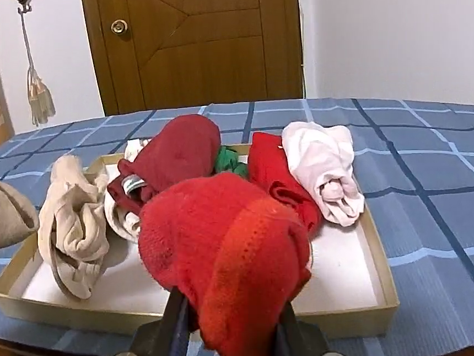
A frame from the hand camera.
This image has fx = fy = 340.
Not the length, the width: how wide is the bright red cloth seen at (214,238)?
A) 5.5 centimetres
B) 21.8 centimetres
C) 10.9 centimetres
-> A
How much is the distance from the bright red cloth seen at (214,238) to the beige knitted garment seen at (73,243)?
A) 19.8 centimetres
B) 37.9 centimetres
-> A
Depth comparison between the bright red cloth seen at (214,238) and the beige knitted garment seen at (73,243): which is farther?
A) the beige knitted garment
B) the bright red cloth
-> A
